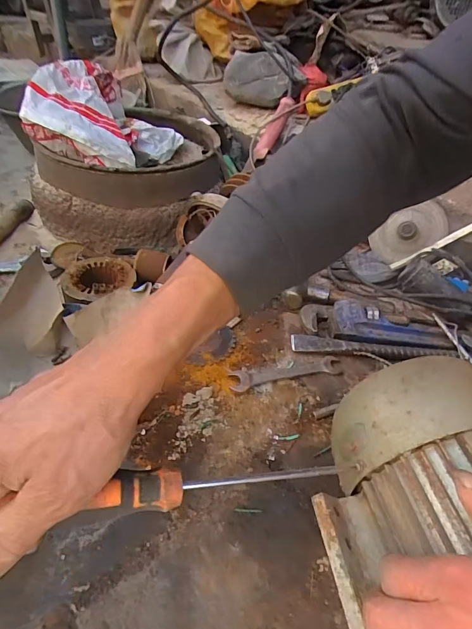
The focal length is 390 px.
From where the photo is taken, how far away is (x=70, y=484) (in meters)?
0.19

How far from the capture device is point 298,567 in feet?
1.28

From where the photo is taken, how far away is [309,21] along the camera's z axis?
1.12m

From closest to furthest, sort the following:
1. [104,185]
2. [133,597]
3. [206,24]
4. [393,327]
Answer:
[133,597] < [393,327] < [104,185] < [206,24]

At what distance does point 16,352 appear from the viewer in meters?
0.50

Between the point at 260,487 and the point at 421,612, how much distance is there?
0.799 feet

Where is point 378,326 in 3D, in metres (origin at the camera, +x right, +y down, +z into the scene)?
(0.239, 0.021, 0.648)

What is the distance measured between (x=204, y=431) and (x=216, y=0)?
124.0 cm

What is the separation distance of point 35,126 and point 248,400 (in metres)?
0.66

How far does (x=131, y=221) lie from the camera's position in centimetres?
76.3

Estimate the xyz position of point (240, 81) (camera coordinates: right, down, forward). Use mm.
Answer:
(13, -660, 1093)

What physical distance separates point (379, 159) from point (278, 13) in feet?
4.19

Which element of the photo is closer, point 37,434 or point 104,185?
point 37,434

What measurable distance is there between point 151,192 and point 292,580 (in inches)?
26.66

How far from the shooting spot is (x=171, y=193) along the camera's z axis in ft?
2.57

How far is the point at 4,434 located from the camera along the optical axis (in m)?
0.20

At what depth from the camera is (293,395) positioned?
55.7 cm

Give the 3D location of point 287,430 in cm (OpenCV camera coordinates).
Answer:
(6.8, 15.4, 50.9)

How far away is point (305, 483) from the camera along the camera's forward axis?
453 mm

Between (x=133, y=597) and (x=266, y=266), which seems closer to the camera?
(x=266, y=266)

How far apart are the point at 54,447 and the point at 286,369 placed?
433 mm

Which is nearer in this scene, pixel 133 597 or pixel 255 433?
pixel 133 597

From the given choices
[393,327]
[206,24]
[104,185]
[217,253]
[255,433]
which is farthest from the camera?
[206,24]
